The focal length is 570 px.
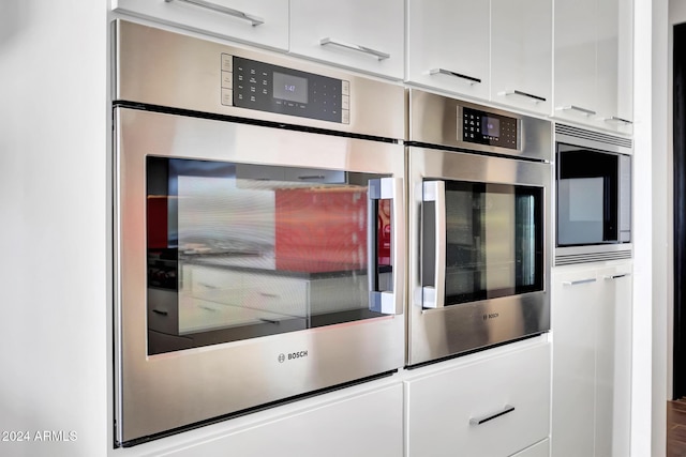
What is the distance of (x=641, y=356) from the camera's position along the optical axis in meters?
2.39

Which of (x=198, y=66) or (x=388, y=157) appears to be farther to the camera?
(x=388, y=157)

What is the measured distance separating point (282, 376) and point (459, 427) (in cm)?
66

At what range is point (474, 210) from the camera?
1.61 m

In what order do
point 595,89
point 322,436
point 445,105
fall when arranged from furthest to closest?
1. point 595,89
2. point 445,105
3. point 322,436

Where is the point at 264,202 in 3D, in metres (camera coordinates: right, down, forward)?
(-0.16, -0.05, 1.13)

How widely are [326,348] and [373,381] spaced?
198 millimetres

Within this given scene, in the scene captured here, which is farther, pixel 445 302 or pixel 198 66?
pixel 445 302

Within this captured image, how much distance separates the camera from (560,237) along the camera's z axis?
1961 mm

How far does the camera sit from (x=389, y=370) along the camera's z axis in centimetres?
140

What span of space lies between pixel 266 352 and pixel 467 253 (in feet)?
2.30

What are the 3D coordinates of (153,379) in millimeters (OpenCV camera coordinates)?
(-323, 258, 969)

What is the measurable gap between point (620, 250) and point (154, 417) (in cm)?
197

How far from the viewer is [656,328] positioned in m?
2.45

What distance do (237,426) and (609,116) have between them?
6.16 feet

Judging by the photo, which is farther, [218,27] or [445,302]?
[445,302]

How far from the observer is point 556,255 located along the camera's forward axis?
1.95 metres

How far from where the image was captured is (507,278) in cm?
174

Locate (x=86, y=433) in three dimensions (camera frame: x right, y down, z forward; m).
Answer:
(-0.42, 0.34, 0.93)

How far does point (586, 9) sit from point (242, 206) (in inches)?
64.3

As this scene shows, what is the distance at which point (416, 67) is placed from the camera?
4.74 feet

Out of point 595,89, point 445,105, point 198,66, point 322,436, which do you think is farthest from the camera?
point 595,89

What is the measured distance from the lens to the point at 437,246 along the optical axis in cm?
140
